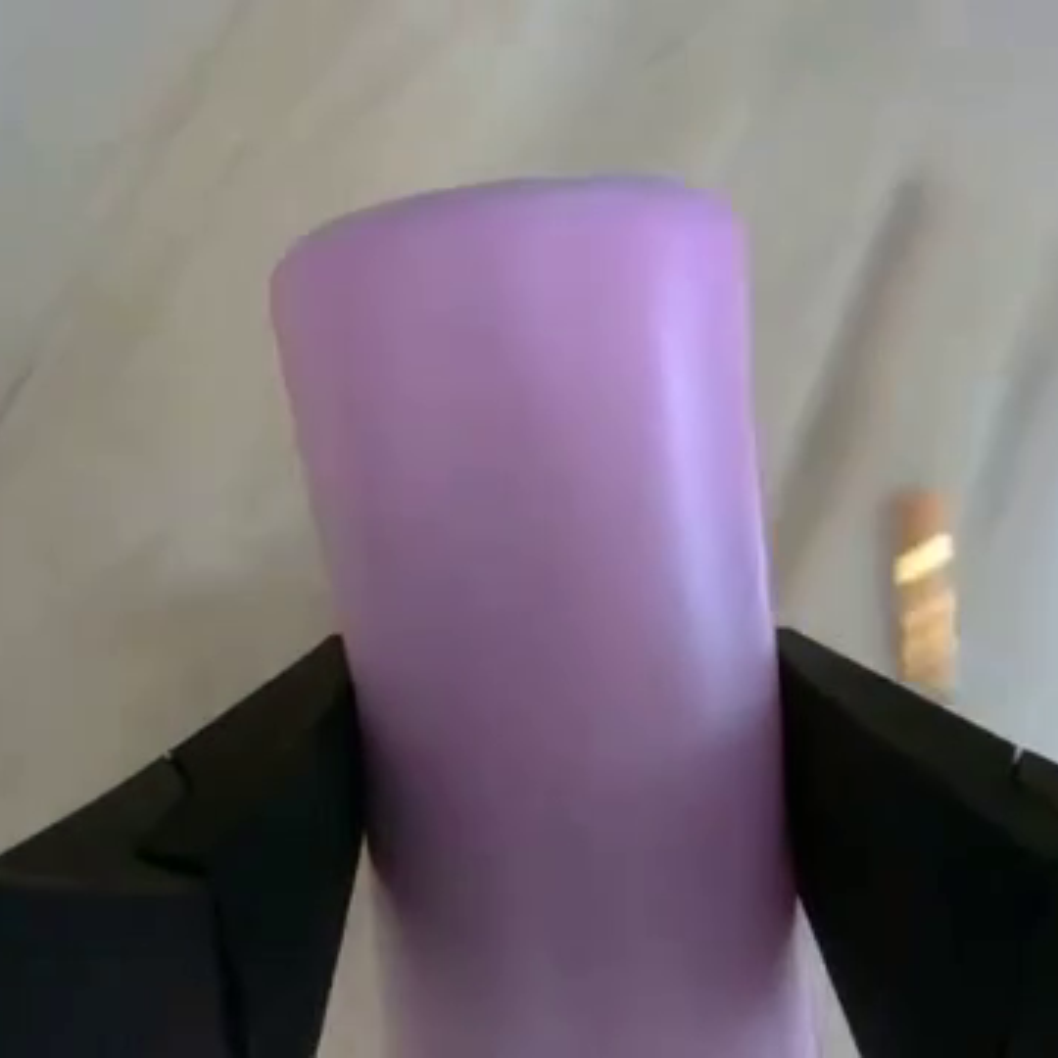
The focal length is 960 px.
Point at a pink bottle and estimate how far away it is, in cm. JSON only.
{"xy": [530, 559], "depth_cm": 8.4}
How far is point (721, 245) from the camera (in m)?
0.092
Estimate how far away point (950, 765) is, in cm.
7.2
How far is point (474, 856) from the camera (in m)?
0.087
